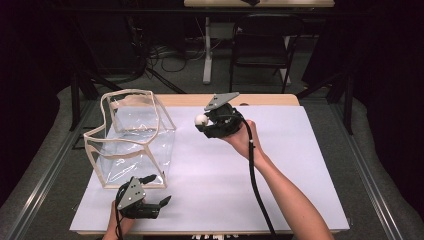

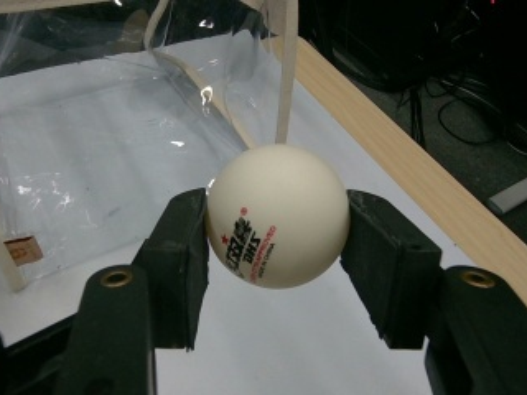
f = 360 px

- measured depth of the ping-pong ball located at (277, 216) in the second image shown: 7.2 cm
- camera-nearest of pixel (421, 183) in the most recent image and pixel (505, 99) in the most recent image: Pixel (421, 183) in the most recent image
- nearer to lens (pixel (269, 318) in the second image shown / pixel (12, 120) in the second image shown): Pixel (269, 318) in the second image shown
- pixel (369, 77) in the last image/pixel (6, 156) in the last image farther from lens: Pixel (369, 77) in the last image
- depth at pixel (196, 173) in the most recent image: 36.1 cm
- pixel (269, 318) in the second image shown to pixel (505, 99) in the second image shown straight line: 175.6 cm
